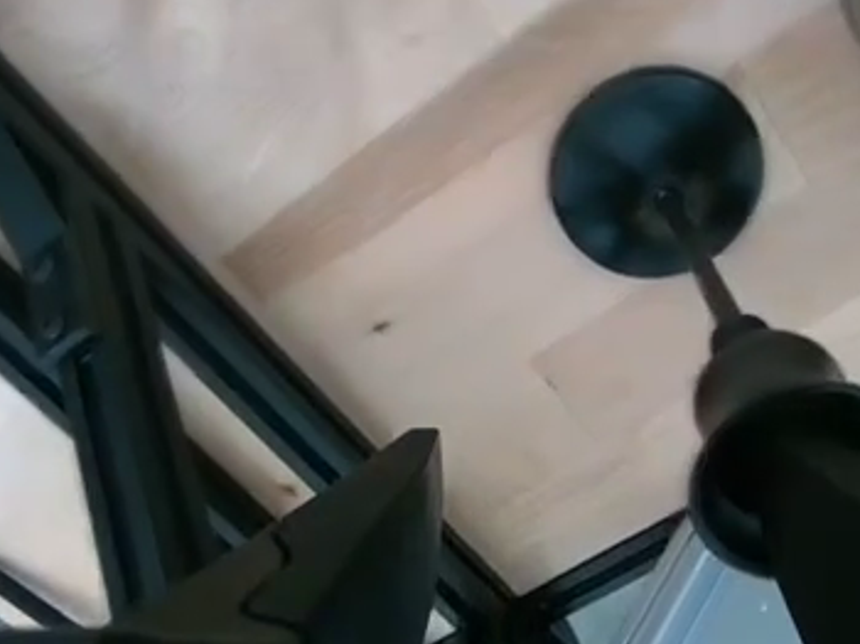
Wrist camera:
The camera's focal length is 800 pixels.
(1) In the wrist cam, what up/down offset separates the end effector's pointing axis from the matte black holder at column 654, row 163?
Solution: up 1.3 centimeters
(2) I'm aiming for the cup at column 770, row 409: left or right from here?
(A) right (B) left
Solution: (A)
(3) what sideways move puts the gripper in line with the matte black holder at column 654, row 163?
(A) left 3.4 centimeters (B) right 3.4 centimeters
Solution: (B)
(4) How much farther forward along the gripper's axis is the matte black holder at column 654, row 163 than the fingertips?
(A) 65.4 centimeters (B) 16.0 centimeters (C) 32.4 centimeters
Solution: (B)
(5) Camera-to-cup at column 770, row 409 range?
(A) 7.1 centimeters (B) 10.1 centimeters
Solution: (B)
